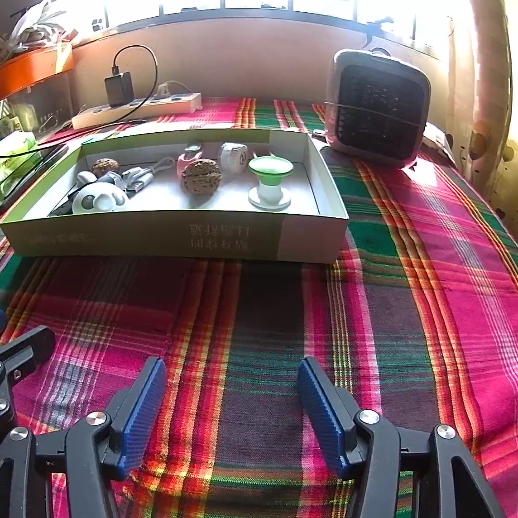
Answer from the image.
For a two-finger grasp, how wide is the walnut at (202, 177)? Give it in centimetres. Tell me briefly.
About 3.1 cm across.
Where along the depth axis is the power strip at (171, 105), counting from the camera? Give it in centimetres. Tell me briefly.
That's 38.7 cm.
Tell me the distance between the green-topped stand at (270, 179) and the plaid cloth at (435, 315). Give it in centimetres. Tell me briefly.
It's about 14.6 cm.
